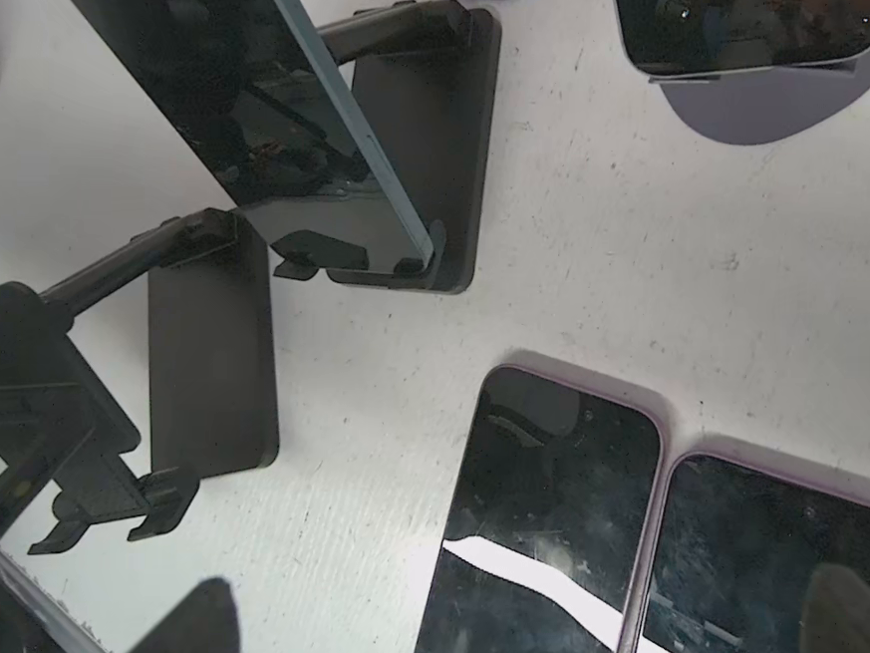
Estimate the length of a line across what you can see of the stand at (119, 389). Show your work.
True span ≈ 10.3 cm
Opposite edges: (76, 274), (173, 529)
Apparent span = √((173 − 76)² + (529 − 274)²) = 273 px
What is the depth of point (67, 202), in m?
0.379
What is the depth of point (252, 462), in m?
0.287
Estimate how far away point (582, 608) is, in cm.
22.3
